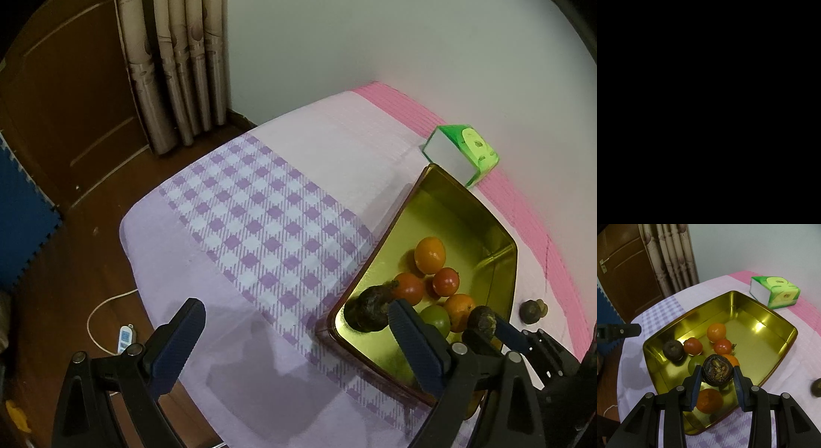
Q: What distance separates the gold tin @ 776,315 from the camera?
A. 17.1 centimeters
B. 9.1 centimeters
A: A.
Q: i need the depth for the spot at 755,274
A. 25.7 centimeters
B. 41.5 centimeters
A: B.
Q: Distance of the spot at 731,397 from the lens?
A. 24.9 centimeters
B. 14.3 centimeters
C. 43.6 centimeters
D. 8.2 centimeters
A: B.
